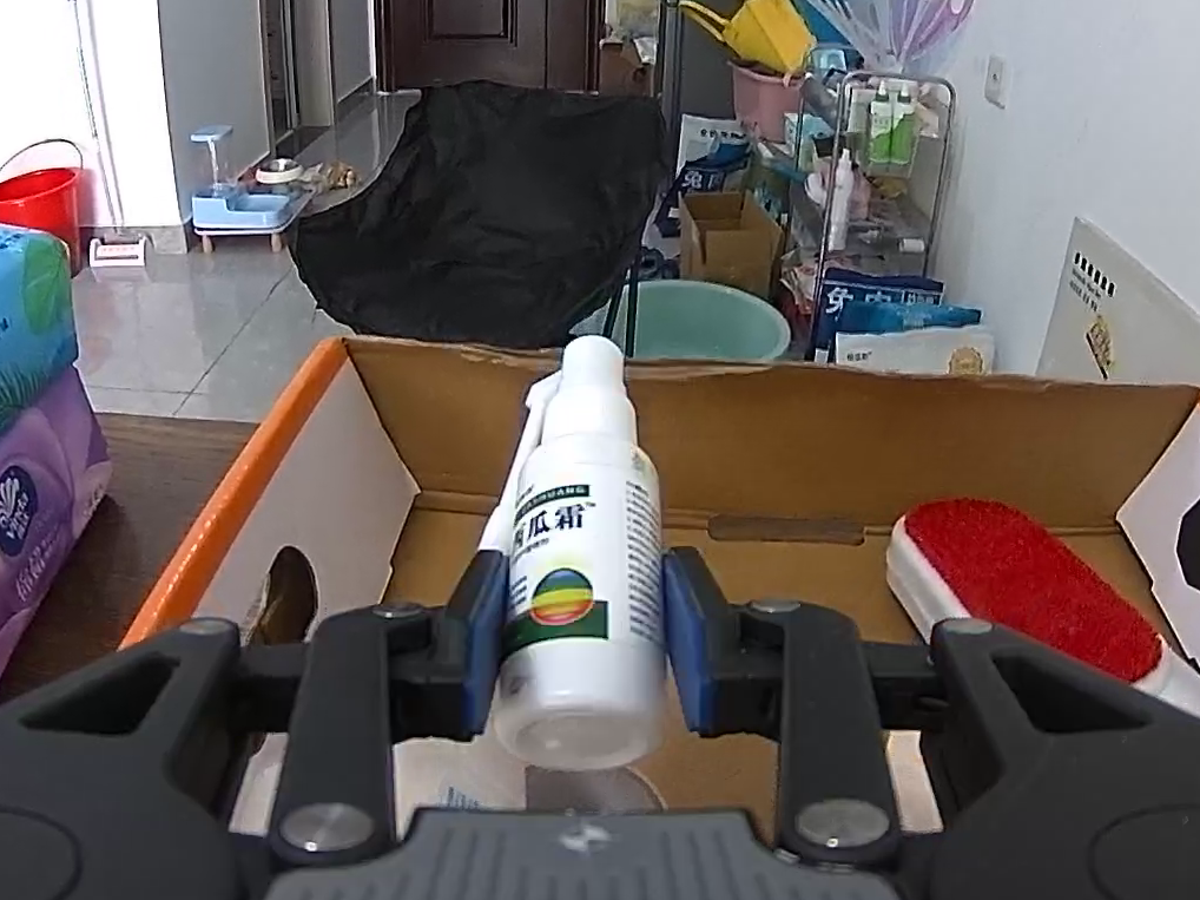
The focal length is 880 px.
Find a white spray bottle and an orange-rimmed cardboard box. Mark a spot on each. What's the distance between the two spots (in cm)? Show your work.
White spray bottle: pixel (582, 670), depth ≈ 12.1 cm
Orange-rimmed cardboard box: pixel (373, 473), depth ≈ 29.3 cm
Difference in the image plane ≈ 7.3 cm
Depth difference = 29.3 − 12.1 = 17.2 cm
Straight-line distance = √(difference in the image plane² + depth difference²) = √(7.3² + 17.2²) = 18.7 cm
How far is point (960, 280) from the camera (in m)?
1.682
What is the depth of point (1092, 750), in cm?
6.2
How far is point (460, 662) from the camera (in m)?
0.100
